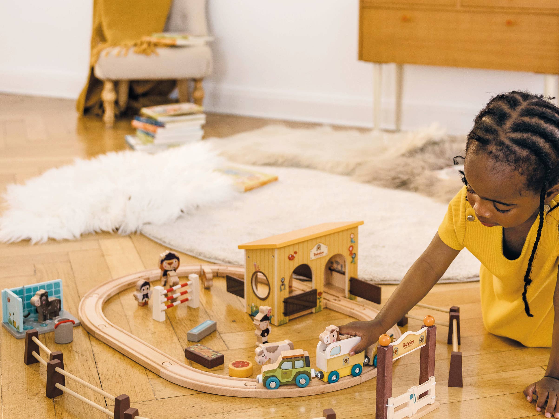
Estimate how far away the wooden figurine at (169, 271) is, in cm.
194.0
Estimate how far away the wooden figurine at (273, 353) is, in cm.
162.4
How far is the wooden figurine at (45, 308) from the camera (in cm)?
180.5
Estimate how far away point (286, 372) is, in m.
1.565
